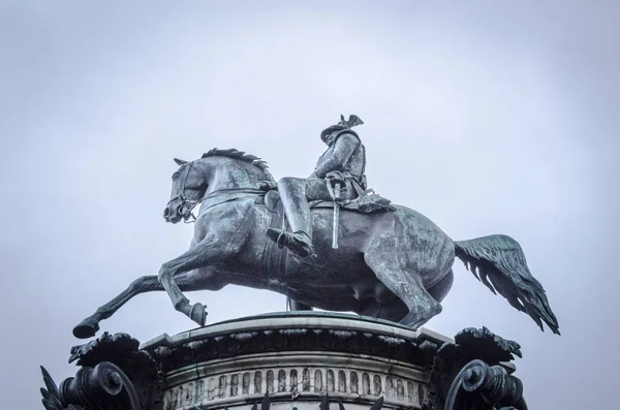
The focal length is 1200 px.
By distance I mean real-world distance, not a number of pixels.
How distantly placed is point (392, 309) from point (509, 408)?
319 cm

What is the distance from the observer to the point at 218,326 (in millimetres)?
12062

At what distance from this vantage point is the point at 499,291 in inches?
609

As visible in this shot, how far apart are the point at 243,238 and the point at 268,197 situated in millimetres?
847

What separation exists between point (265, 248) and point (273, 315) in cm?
241

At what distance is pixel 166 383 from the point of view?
39.9ft

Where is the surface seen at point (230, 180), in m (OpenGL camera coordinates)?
(-1.05, 0.33, -15.95)

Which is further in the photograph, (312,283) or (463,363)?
(312,283)

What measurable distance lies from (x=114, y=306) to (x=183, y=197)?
2436 mm

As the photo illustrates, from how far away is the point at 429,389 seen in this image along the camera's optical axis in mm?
12109

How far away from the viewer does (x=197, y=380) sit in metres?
12.0

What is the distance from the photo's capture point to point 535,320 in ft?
48.4

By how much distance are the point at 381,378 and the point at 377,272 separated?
247cm

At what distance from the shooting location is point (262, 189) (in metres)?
15.6

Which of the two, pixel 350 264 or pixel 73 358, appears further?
pixel 350 264

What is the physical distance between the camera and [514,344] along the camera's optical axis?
12.0 m

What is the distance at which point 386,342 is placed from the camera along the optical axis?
12008mm

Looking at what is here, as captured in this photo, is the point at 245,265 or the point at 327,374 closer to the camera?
the point at 327,374

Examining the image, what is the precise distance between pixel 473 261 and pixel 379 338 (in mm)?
3906

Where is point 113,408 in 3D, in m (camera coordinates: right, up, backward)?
(-1.93, -1.99, -11.75)

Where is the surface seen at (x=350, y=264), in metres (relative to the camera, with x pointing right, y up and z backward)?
(0.50, -0.73, -14.62)
